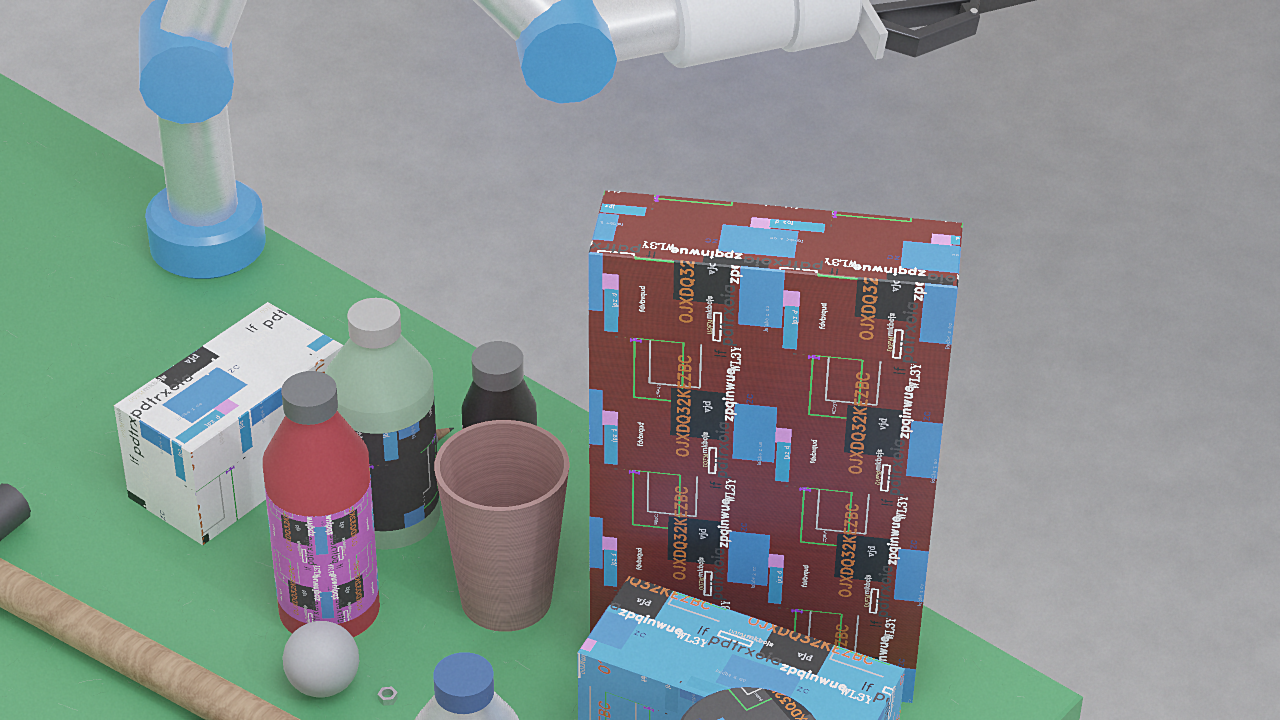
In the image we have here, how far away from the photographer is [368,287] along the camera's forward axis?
179.2 cm

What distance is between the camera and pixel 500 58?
3.29m

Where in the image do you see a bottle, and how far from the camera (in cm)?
(390, 420), 153.5 cm

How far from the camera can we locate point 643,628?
1420 mm

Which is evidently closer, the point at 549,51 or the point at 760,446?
the point at 760,446

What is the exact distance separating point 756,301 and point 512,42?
2022 millimetres

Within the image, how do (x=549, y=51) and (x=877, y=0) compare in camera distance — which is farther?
(x=877, y=0)

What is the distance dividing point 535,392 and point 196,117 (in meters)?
0.28

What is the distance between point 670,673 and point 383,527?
0.26 metres

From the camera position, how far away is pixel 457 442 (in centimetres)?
151.9

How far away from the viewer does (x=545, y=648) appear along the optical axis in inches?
60.57

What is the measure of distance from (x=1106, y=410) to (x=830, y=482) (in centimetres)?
143.8

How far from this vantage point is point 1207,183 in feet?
10.18

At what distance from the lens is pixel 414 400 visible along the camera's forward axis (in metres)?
1.54

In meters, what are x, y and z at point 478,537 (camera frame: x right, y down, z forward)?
(-0.090, 0.099, 1.491)

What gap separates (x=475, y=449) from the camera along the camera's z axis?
60.28 inches

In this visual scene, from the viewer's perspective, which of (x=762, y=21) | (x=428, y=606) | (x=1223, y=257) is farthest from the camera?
(x=1223, y=257)

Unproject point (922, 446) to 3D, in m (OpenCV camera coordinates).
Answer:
(0.146, 0.045, 1.384)
